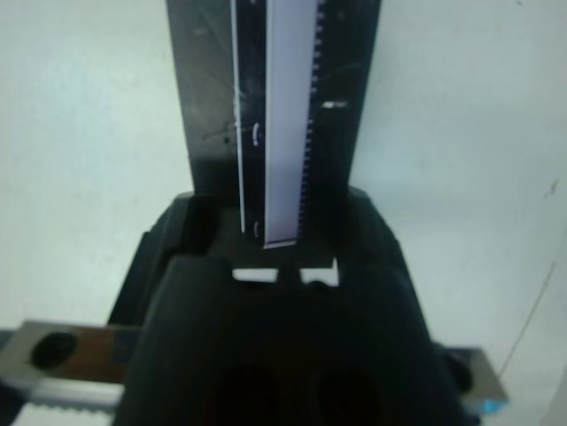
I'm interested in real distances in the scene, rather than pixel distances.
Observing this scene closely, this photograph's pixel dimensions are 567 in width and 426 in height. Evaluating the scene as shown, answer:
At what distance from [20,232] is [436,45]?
0.677 feet

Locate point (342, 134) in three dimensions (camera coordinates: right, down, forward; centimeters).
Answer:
(2.3, -2.5, 8.2)

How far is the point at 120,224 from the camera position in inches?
4.73

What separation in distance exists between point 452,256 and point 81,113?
19.5 centimetres

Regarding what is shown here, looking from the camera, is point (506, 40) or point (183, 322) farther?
point (506, 40)

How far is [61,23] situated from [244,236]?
11.1 centimetres

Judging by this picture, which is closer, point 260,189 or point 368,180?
point 260,189

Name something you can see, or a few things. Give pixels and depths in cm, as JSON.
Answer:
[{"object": "lid", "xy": [275, 106], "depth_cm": 7.6}]

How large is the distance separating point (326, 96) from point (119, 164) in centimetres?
9.2

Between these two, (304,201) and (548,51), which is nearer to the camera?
(304,201)

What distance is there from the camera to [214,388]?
3.9 centimetres

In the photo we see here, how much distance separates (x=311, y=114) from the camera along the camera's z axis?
0.078 meters

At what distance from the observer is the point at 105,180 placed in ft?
0.378

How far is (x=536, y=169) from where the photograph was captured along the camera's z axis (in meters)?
0.138

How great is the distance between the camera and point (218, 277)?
0.177ft

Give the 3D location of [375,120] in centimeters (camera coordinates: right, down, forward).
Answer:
(4.9, -4.4, 12.2)

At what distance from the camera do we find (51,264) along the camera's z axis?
0.396 feet

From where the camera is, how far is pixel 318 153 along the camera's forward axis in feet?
0.277
